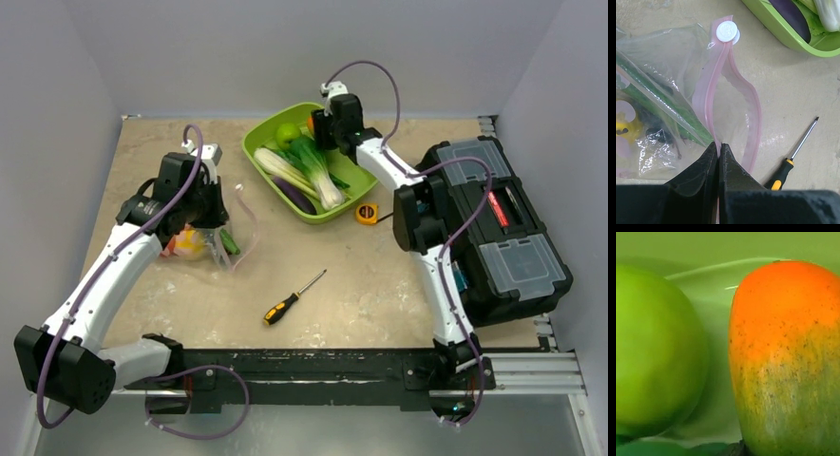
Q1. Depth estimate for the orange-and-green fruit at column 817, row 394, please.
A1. The camera is 0.125 meters from the orange-and-green fruit at column 817, row 394.

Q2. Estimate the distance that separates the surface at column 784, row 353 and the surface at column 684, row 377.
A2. ~0.063 meters

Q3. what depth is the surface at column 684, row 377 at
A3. Estimated at 0.182 meters.

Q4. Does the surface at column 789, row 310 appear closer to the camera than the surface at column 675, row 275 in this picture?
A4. yes

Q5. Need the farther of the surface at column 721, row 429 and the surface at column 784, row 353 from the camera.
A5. My answer is the surface at column 721, row 429.

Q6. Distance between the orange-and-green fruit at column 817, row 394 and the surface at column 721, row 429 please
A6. That's roughly 0.102 meters.

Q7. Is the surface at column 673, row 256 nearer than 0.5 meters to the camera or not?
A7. yes

